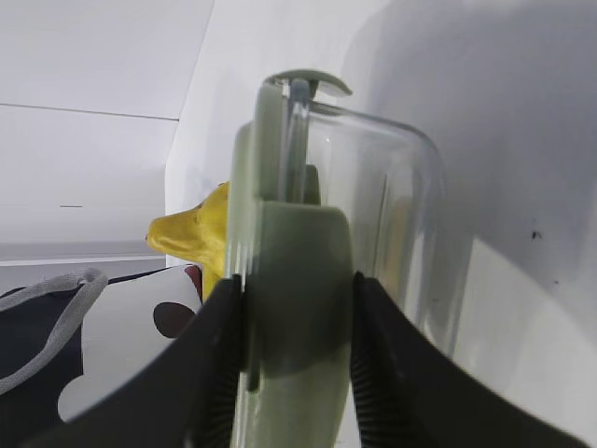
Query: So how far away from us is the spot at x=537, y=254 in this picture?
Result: I'd estimate 13.4 cm.
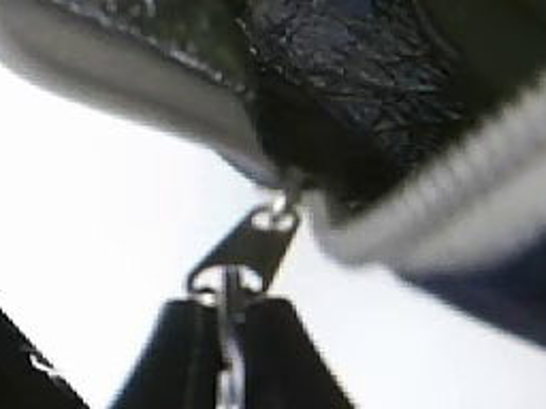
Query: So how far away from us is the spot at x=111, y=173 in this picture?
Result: I'd estimate 28.2 cm.
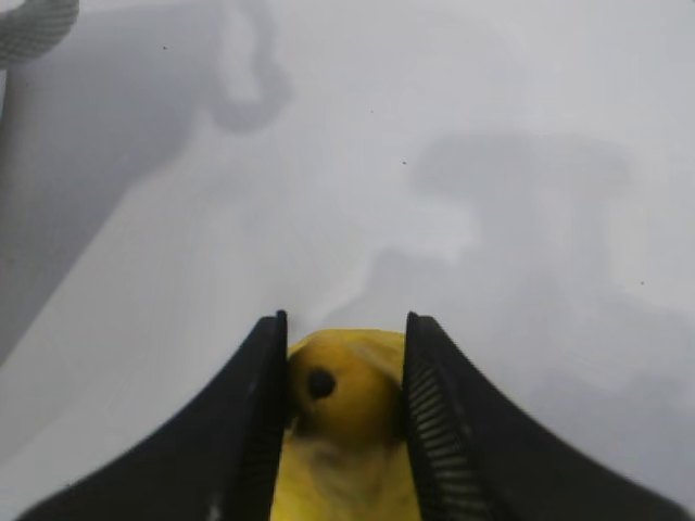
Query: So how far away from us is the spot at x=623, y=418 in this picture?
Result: I'd estimate 18.2 cm.
